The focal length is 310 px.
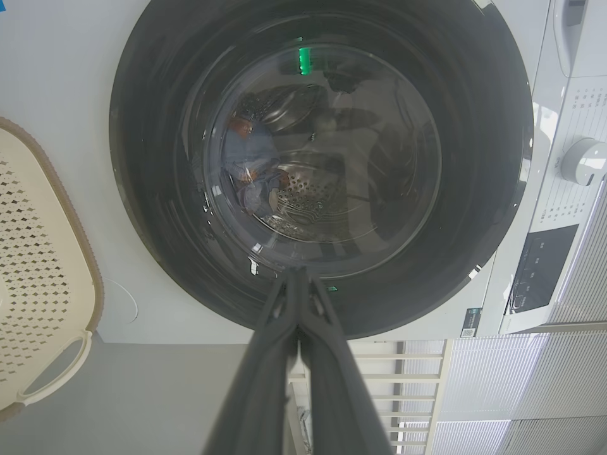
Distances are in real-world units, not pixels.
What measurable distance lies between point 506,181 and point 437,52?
15.6 centimetres

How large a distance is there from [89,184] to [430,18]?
453mm

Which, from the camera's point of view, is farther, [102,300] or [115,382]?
[115,382]

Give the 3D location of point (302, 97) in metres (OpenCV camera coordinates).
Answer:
(0.000, -0.156, 0.375)

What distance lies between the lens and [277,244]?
0.468 metres

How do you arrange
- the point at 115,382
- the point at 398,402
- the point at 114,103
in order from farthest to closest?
the point at 398,402 → the point at 115,382 → the point at 114,103

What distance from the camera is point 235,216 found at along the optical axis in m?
0.445

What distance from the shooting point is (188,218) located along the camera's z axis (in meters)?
0.409

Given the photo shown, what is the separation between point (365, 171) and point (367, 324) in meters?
0.219

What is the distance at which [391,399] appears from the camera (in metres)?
1.821

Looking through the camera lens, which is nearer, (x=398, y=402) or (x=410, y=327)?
(x=410, y=327)

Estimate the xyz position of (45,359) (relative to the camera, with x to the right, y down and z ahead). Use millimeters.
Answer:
(-321, 165, 365)

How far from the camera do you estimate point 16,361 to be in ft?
1.167

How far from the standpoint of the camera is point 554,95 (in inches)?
13.04

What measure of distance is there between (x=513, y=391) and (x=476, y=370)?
0.295 m

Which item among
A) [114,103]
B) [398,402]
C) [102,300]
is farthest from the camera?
[398,402]

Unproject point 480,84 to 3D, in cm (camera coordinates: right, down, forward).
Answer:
(17.6, -14.1, 30.1)

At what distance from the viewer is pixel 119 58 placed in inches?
13.57

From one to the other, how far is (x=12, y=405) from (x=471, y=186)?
21.85 inches

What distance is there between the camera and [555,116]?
34.1 cm

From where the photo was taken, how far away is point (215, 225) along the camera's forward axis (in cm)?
43.2

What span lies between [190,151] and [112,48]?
135mm

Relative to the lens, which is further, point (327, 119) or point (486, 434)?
point (486, 434)
